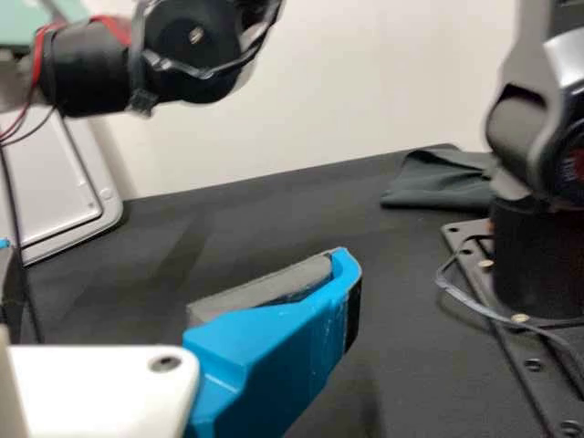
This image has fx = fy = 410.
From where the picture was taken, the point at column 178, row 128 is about 0.704 meters away.
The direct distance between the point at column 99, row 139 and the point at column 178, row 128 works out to 0.140 meters.
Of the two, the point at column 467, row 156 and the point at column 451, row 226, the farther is the point at column 467, row 156.
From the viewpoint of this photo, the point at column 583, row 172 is 0.222 meters away.
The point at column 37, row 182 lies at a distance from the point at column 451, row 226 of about 0.558 meters.
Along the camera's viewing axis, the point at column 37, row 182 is 0.593 meters out.
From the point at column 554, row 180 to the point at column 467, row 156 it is 0.407 meters.
